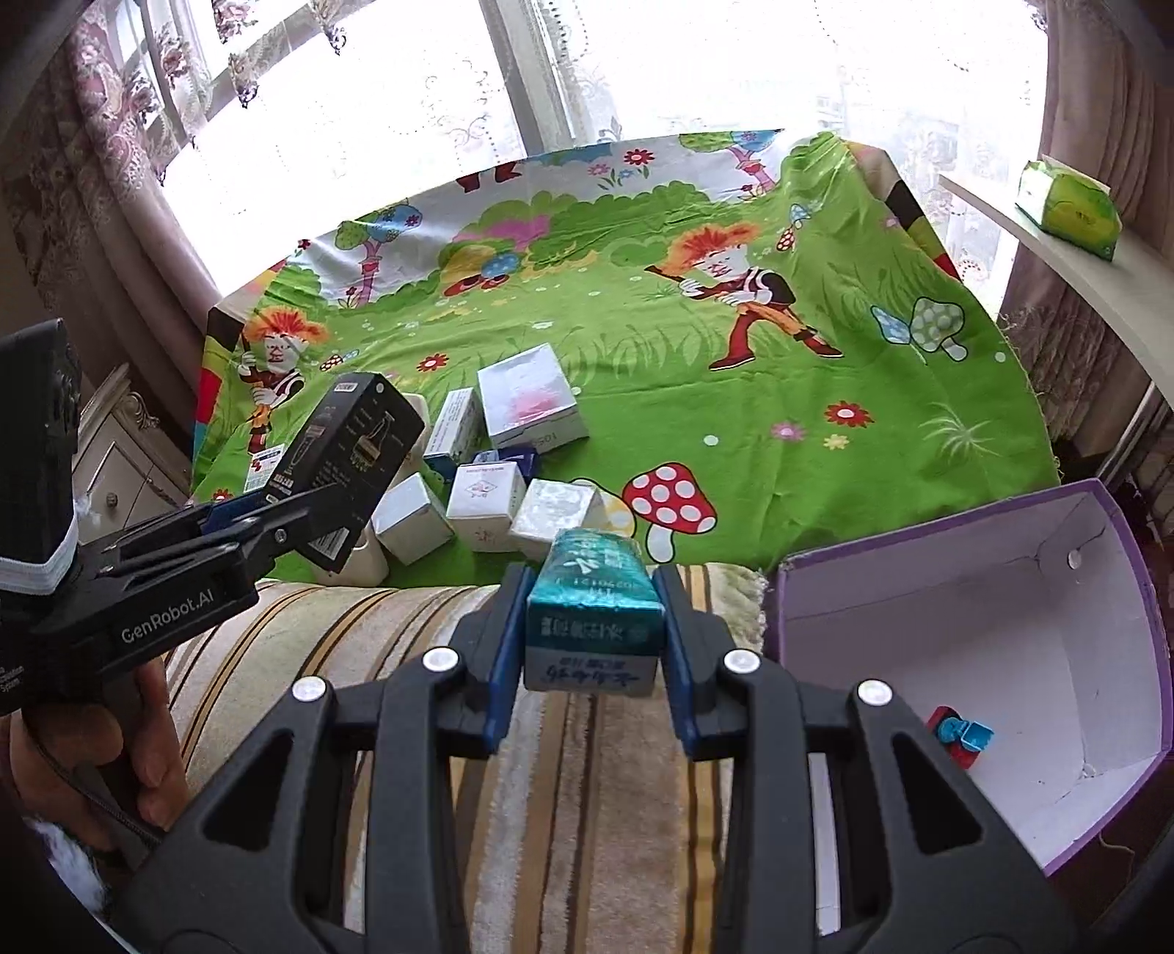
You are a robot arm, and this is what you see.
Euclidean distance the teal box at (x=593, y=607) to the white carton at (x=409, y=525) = 212mm
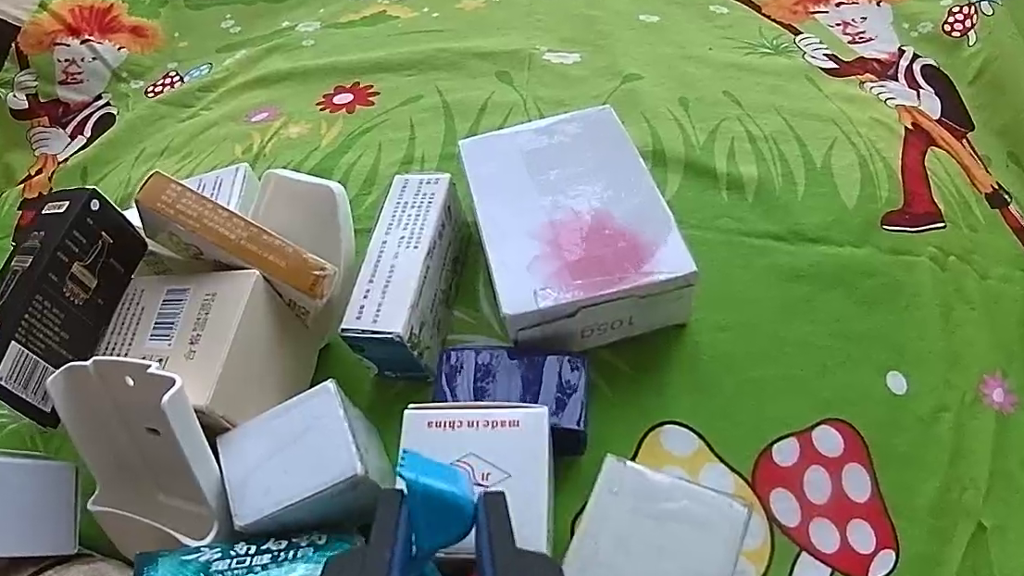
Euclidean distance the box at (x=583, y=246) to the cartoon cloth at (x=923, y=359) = 146mm
